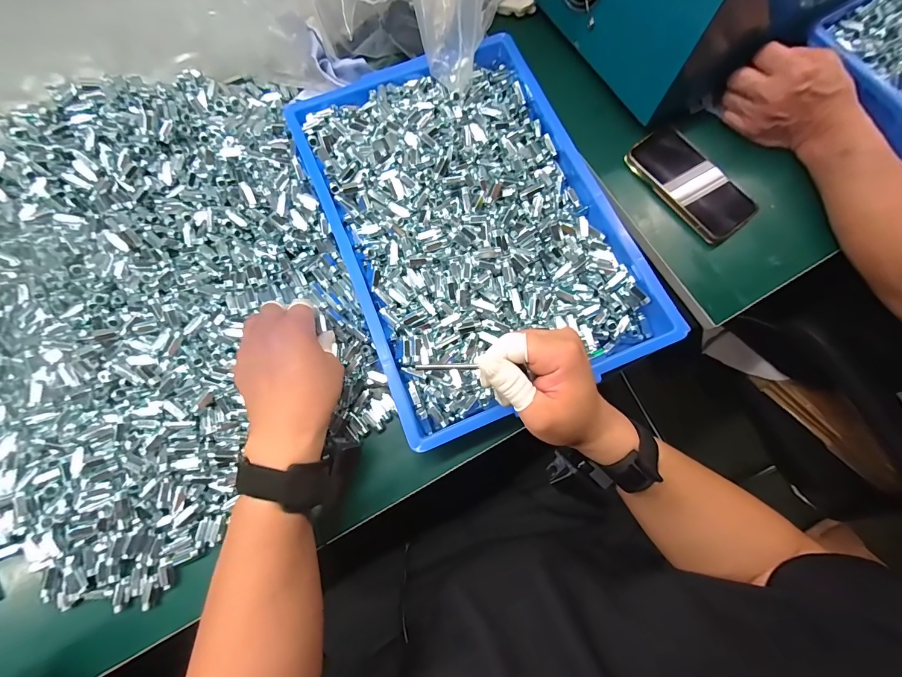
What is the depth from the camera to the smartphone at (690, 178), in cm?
45.5
